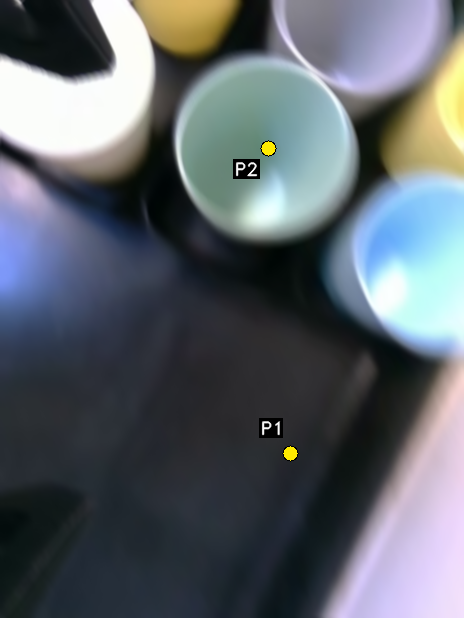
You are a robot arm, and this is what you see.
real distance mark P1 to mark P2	184 millimetres.
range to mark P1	269 millimetres.
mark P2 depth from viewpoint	232 millimetres.
